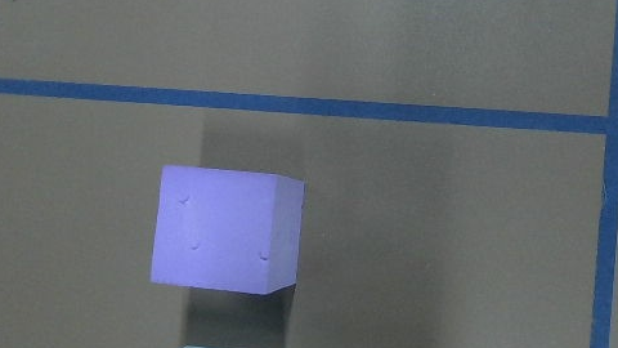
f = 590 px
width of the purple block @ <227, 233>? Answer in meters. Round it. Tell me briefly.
Width-wise, the purple block @ <227, 233> comes in at 0.08 m.
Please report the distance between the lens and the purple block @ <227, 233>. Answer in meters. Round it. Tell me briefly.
The estimated depth of the purple block @ <227, 233> from the camera is 0.30 m.
